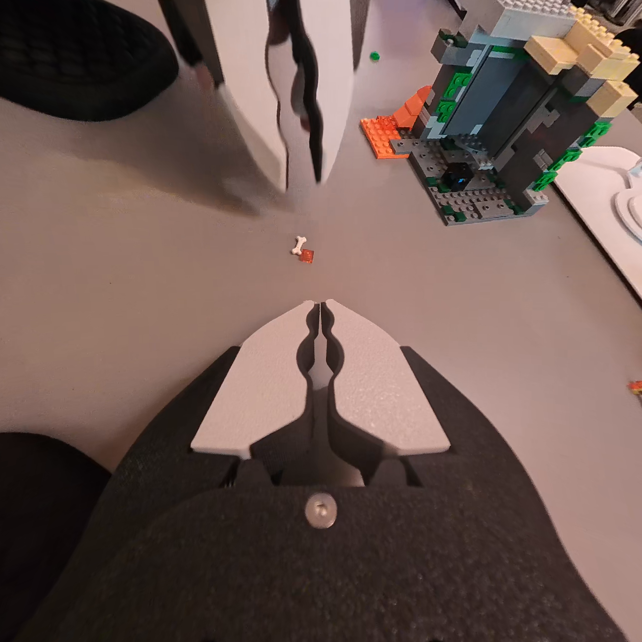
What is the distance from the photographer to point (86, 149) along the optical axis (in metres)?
0.186

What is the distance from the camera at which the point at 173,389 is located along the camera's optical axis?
5.39 inches

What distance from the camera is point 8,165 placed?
6.68 inches

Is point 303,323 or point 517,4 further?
point 517,4

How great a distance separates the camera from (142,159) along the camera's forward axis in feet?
0.627

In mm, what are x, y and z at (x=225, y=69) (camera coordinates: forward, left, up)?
(123, 44, 115)

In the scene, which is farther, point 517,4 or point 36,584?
point 517,4

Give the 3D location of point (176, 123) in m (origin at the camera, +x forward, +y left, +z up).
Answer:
(0.211, 0.113, 0.154)

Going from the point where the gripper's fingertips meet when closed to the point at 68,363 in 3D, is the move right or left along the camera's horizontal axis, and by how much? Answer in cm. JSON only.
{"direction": "left", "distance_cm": 12.5}

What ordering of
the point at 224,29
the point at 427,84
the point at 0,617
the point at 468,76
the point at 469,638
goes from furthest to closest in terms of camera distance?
the point at 427,84
the point at 468,76
the point at 224,29
the point at 0,617
the point at 469,638

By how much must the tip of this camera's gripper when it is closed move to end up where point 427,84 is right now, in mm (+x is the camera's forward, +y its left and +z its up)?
(163, -121, 261)

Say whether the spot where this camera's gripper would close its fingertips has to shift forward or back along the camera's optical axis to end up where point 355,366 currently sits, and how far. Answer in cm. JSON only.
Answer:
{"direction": "back", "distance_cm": 5.7}

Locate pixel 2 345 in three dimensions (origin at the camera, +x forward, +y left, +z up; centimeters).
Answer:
(13.1, 15.5, -1.2)

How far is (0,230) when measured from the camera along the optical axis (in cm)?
15.3

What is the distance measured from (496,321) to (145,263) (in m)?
0.233

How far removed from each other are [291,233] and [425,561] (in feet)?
0.595

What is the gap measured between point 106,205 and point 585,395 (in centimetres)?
33.7

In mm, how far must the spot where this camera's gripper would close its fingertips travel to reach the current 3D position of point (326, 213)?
94

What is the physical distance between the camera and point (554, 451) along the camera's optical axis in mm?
160

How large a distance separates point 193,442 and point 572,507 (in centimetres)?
20.4

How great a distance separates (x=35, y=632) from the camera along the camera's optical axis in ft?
0.130

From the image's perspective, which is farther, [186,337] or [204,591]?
[186,337]

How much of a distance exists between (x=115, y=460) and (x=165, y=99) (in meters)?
0.265

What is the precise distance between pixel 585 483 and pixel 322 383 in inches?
6.43

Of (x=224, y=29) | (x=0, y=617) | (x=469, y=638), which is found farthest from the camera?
(x=224, y=29)

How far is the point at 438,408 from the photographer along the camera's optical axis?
0.241 feet

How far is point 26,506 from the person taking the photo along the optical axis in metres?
0.098
